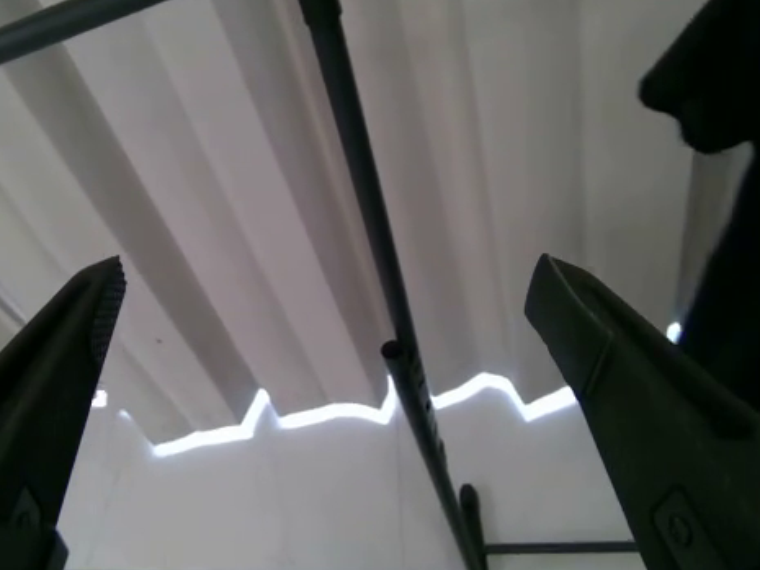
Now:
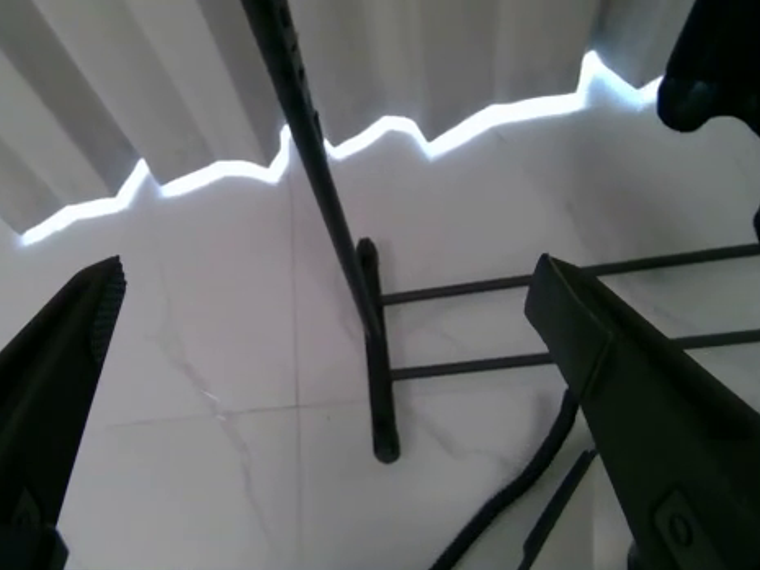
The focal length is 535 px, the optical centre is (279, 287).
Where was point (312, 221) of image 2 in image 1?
[416, 464]
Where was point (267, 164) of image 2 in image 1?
[378, 405]
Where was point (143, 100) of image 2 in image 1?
[275, 354]
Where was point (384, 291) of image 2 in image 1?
[487, 540]
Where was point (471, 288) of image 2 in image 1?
[571, 551]
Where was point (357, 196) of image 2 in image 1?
[456, 443]
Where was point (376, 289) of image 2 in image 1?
[478, 535]
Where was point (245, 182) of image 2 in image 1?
[357, 422]
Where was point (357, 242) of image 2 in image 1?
[458, 487]
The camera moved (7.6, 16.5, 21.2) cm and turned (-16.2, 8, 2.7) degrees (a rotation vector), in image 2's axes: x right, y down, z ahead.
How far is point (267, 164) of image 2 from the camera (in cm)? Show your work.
Same point in image 1: (378, 405)
Lens distortion: small
With the camera's turn undone = (378, 405) rotated by (16.2, -8, -2.7) degrees = (302, 248)
Disparity in y = 248 - 164 = 84 px
Pixels from centre = 248 - 287 = -39 px
Depth = (focal length * move down - pixels from centre * move ahead) / disparity = (535 * 16.5 - (-39) * 21.2) / 84 = (8827.5 - (-826.8)) / 84 = 9654.3 / 84 = 114.9 cm
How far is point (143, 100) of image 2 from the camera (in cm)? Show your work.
Same point in image 1: (275, 354)
Lens distortion: small
With the camera's turn undone = (275, 354) rotated by (16.2, -8, -2.7) degrees = (199, 203)
Disparity in y = 203 - 100 = 103 px
Pixels from centre = 203 - 287 = -84 px
Depth = (focal length * move down - pixels from centre * move ahead) / disparity = (535 * 16.5 - (-84) * 21.2) / 103 = (8827.5 - (-1780.8)) / 103 = 10608.3 / 103 = 103.0 cm
